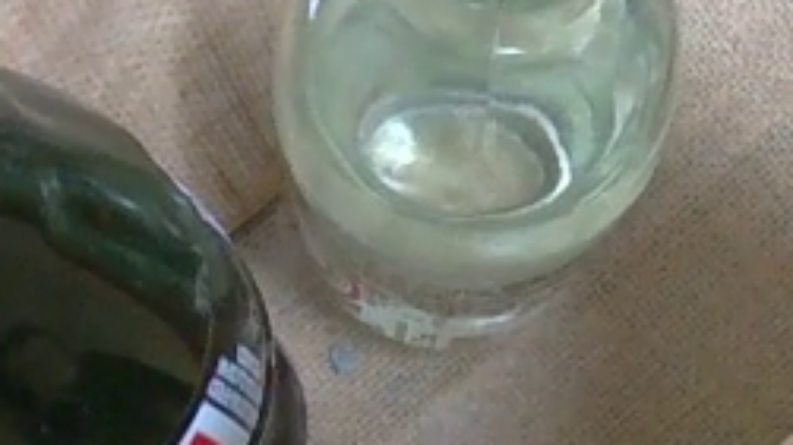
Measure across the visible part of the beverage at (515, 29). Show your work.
Physical span: about 5.8 cm
Edge pixels: (275, 73), (670, 2)
Span in the image = sqrt((670 - 275)^2 + (73 - 2)^2) = 401 px
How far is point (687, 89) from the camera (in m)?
0.299
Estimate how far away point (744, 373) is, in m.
0.293
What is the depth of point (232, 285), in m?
0.159
